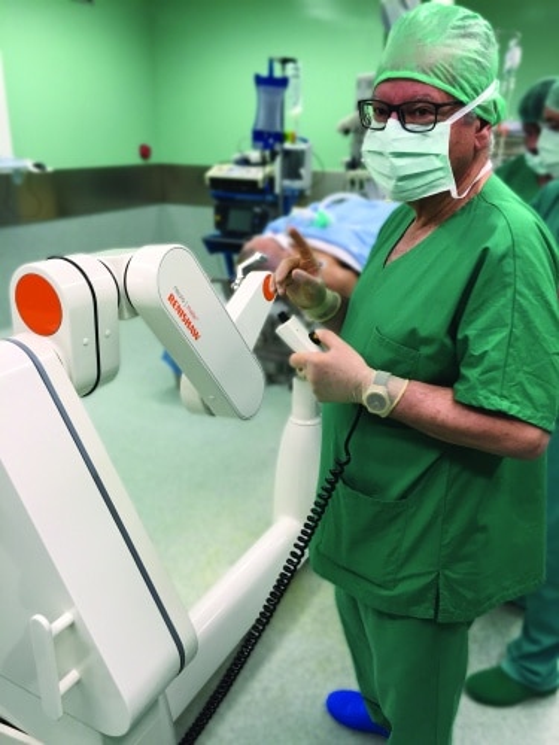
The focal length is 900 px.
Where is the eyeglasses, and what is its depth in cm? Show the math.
Position in the image: (404, 112)
Opposite edges: (359, 113), (462, 105)
Apparent span = √((462 - 359)² + (113 - 105)²) = 103 px
Physical span ≈ 13.4 cm
Distance from the camera = focal length · physical span / apparent span = 900 · 13.4 / 103 = 117.1 cm
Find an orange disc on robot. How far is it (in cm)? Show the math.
Position in the image: (38, 304)
Opposite edges: (24, 274), (51, 334)
Apparent span = √((51 - 24)² + (334 - 274)²) = 66 px
Physical span ≈ 7.8 cm
Distance from the camera = focal length · physical span / apparent span = 900 · 7.8 / 66 = 106.4 cm
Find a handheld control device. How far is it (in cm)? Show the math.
Position in the image: (295, 334)
Opposite edges: (278, 316), (319, 350)
Apparent span = √((319 - 278)² + (350 - 316)²) = 53 px
Physical span ≈ 7.6 cm
Distance from the camera = focal length · physical span / apparent span = 900 · 7.6 / 53 = 129.1 cm
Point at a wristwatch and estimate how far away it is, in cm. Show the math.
Position in the image: (377, 395)
Opposite edges: (377, 414), (380, 370)
Apparent span = √((380 - 377)² + (414 - 370)²) = 44 px
Physical span ≈ 5.5 cm
Distance from the camera = focal length · physical span / apparent span = 900 · 5.5 / 44 = 112.5 cm
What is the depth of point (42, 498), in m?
1.00
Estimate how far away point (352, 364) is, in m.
1.12
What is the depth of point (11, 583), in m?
1.06
